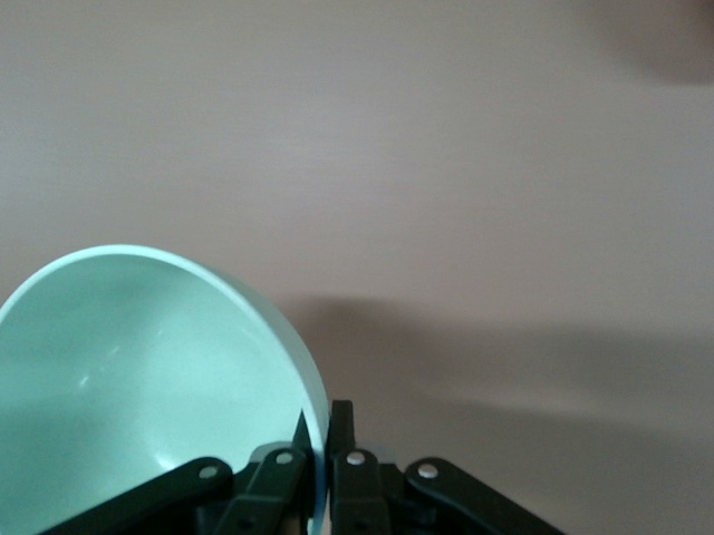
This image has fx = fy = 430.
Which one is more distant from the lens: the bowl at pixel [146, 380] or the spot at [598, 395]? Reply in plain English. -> I'd go with the spot at [598, 395].
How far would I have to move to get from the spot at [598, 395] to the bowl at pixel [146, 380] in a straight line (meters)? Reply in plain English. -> Approximately 0.23 m.
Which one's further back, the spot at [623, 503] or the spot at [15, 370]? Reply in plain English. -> The farther one is the spot at [623, 503].
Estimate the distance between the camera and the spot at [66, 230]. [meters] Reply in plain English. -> Somewhere near 0.30 m.
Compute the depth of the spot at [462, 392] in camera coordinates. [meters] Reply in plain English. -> I'd say 0.25 m.
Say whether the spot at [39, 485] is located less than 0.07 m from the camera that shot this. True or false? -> false
